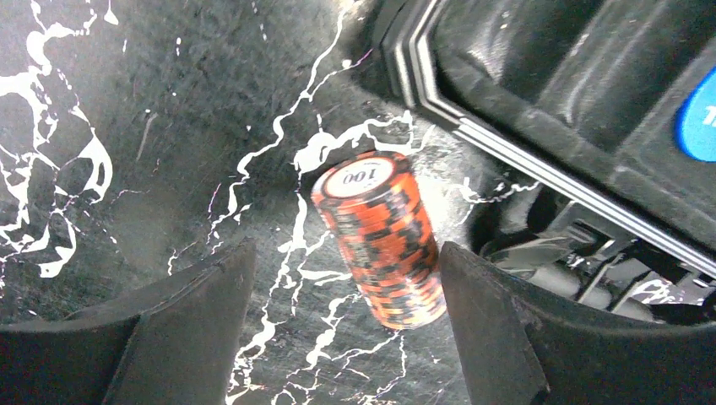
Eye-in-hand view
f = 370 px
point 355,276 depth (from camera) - 149 mm
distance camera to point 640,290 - 215 mm
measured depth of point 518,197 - 177 mm
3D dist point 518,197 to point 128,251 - 186 mm
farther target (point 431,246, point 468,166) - point 468,166
